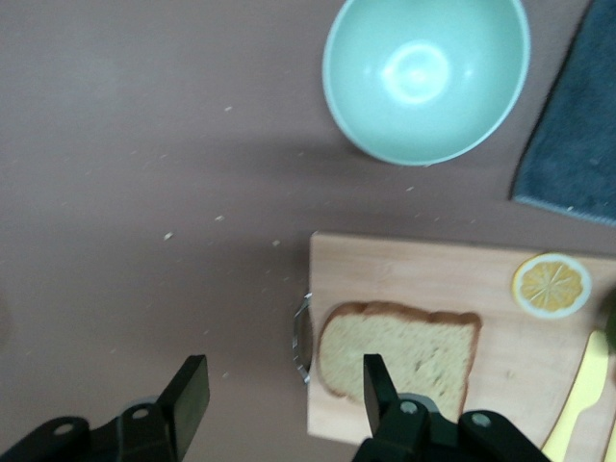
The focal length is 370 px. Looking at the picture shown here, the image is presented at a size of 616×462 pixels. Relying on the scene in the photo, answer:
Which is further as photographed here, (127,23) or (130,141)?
(130,141)

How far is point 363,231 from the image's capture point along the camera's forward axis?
0.350m

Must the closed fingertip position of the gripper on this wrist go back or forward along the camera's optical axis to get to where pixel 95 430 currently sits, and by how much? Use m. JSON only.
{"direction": "back", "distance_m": 0.053}

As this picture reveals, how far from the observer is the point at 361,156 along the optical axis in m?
0.330

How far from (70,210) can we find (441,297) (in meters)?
0.413

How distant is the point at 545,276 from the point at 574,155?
99 millimetres

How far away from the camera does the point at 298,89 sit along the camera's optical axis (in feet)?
1.071

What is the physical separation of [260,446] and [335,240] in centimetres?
29.4

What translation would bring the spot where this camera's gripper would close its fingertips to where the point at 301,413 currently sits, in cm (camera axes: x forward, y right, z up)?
(26.5, 0.1, -15.0)

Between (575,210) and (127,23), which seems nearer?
(575,210)

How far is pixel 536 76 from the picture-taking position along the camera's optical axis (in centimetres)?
28.1

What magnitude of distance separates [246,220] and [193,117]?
4.38 inches

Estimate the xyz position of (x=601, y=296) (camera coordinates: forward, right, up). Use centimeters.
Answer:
(30.4, 24.0, -5.3)

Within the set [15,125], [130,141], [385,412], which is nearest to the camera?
[385,412]

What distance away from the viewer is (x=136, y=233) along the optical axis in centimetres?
41.1

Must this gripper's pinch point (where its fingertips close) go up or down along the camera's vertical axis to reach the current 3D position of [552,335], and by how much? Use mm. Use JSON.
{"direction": "down", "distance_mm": 31}

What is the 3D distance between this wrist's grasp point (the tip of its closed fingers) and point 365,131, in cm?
19.1

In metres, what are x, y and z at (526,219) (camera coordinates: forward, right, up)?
(0.312, 0.183, 0.011)

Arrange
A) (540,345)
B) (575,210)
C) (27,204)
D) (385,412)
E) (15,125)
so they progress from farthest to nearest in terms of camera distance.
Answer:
1. (27,204)
2. (15,125)
3. (540,345)
4. (575,210)
5. (385,412)

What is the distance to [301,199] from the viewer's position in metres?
0.355

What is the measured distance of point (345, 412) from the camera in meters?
0.402

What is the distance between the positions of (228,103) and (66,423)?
0.974ft

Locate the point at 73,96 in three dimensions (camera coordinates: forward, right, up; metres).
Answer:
(0.381, -0.244, 0.140)

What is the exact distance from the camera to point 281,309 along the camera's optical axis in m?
0.395

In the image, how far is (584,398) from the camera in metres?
0.330

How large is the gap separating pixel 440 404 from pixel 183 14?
1.413 feet

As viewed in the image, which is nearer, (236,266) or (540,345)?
(540,345)
